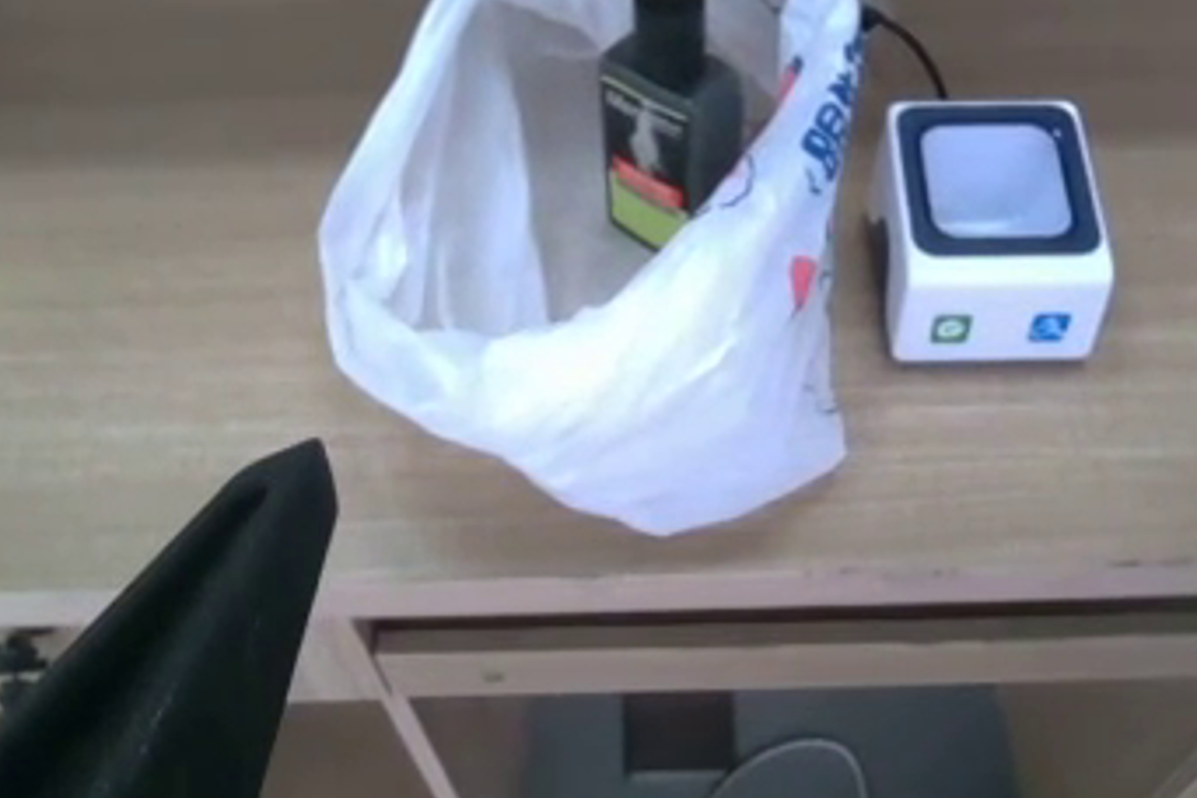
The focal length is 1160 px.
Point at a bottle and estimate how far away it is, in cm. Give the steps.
Pixel: (673, 99)
Edge pixels: (603, 106), (740, 106)
Apparent size = 740 - 603 = 137 px
Physical size ~ 6.3 cm
Distance = focal length * physical size / apparent size = 1160 * 6.3 / 137 = 53.3 cm
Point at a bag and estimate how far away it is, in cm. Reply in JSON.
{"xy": [593, 358], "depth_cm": 42.5}
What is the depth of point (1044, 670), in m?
0.603
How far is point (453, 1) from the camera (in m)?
0.537
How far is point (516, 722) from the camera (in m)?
1.083
